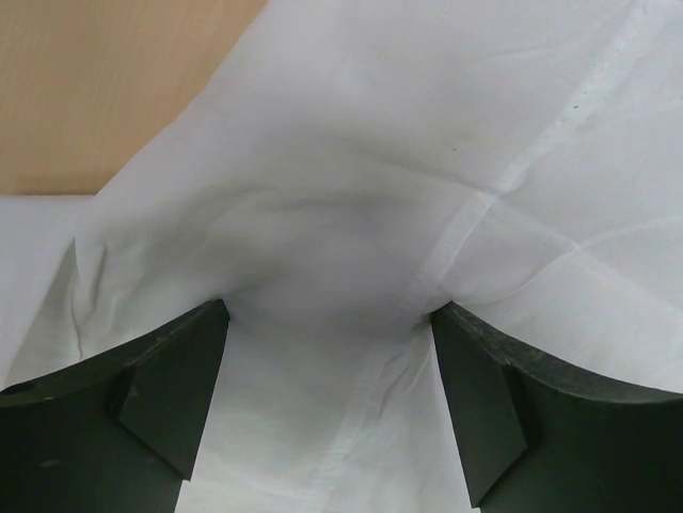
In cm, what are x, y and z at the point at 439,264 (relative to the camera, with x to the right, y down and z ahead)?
(3.2, 0.1, 14.3)

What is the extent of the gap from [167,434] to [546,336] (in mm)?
132

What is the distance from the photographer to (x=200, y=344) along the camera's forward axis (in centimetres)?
12.6

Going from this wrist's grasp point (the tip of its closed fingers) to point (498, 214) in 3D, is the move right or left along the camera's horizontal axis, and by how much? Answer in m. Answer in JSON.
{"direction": "right", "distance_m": 0.059}

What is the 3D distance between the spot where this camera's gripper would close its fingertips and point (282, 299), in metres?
0.017

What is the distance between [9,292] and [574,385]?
0.572ft

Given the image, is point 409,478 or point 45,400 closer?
point 45,400

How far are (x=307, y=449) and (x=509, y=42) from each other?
0.532ft

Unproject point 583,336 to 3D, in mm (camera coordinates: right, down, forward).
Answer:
(89, 28, 155)

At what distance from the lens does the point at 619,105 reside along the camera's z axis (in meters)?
0.135

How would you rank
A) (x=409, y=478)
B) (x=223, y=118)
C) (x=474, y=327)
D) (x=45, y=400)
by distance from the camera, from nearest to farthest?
(x=45, y=400)
(x=474, y=327)
(x=223, y=118)
(x=409, y=478)

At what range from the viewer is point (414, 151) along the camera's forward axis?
13.6 cm

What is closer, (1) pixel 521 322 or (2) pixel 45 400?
(2) pixel 45 400

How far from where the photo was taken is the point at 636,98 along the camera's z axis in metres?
0.135

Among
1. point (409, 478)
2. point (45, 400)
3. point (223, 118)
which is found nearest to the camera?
point (45, 400)

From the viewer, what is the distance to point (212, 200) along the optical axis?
13.8 centimetres

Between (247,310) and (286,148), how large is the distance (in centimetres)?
5.9

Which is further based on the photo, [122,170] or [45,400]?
[122,170]

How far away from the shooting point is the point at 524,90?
0.441 ft

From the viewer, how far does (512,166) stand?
140mm

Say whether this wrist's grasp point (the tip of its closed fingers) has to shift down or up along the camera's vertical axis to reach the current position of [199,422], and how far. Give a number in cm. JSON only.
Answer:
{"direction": "down", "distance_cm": 3.2}

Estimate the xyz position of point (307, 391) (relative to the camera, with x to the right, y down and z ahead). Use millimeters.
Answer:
(-14, 49, 159)

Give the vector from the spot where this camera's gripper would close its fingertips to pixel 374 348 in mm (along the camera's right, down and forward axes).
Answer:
(17, 16, 4)

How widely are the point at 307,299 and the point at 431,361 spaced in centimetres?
5.2

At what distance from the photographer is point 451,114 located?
5.33 inches

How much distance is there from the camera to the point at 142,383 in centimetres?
9.1
